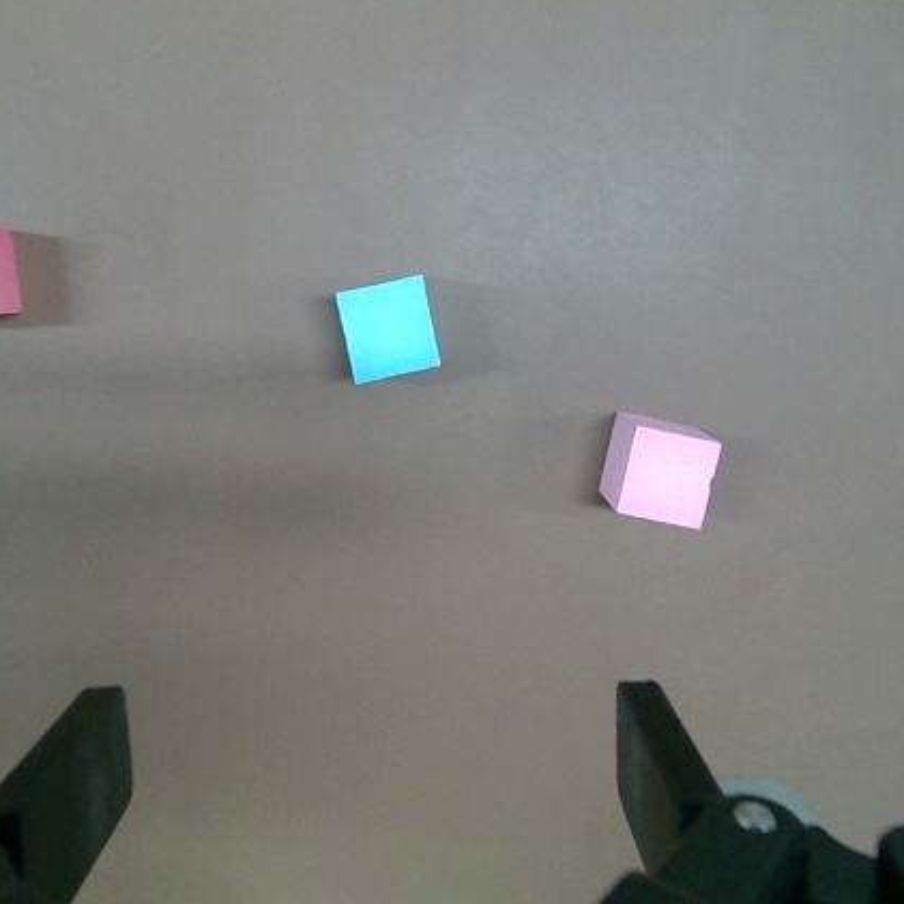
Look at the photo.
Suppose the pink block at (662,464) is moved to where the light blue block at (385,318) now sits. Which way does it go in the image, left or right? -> left
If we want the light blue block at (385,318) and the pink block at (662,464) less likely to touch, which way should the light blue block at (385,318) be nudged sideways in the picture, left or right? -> left
